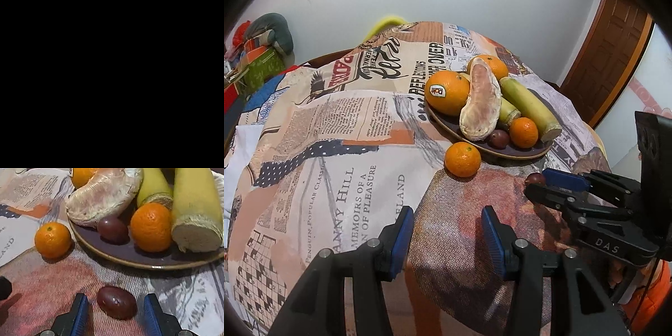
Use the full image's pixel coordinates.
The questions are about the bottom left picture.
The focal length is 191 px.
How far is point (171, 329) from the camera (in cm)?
8.3
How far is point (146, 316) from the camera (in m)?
0.10
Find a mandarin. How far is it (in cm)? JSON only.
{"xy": [53, 239], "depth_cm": 15.4}
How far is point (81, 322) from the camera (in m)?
0.09
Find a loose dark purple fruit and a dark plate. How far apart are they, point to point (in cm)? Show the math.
Loose dark purple fruit: at (117, 302), depth ≈ 11.7 cm
Dark plate: at (150, 267), depth ≈ 12.8 cm
Gap across the image ≈ 3.2 cm
Depth gap = 12.8 − 11.7 = 1.1 cm
Total distance = √(gap across the image² + depth gap²) = √(3.2² + 1.1²) = 3.4 cm
